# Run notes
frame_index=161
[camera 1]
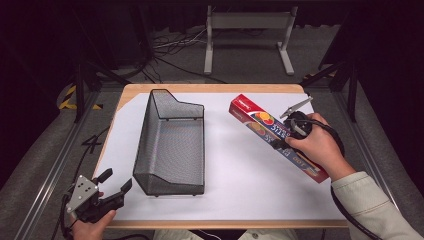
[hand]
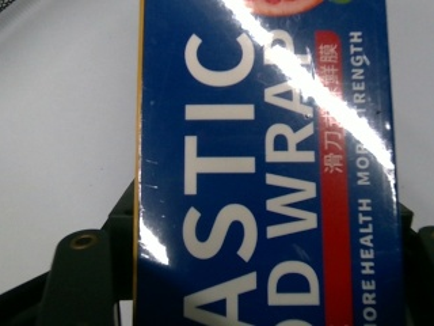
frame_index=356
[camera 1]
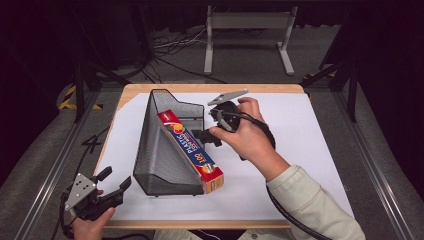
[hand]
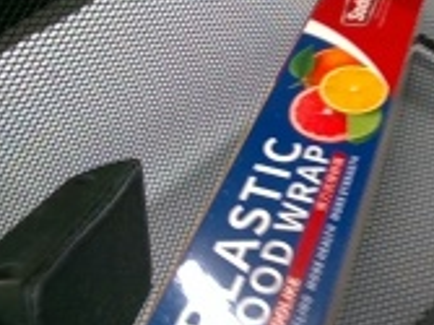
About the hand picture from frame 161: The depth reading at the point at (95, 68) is nine inches.
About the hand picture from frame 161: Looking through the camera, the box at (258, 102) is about three inches away.
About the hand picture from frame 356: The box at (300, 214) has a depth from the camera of eight inches.
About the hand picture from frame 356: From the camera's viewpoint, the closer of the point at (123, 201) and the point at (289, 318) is the point at (123, 201).
